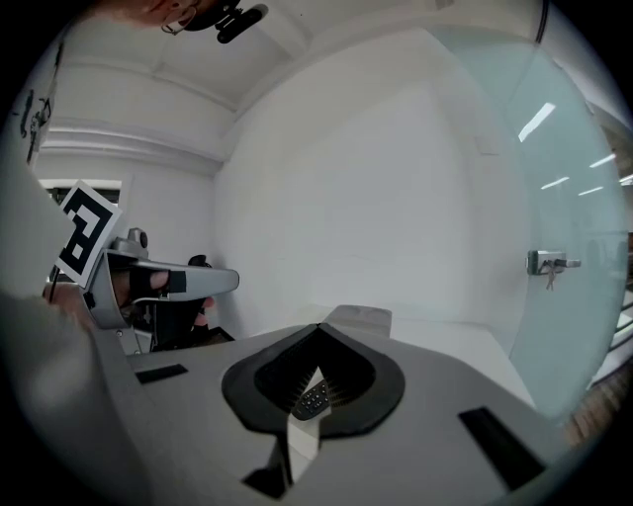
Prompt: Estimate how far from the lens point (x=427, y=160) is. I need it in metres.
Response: 0.448 metres

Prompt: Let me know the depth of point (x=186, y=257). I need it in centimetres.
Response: 128.6 centimetres

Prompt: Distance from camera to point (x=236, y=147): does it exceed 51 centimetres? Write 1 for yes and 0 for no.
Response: 1

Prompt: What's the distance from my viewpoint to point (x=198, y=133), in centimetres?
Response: 117.1 centimetres

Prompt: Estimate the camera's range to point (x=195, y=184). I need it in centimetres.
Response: 133.1 centimetres

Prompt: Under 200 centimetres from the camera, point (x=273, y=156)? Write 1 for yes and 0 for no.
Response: 1

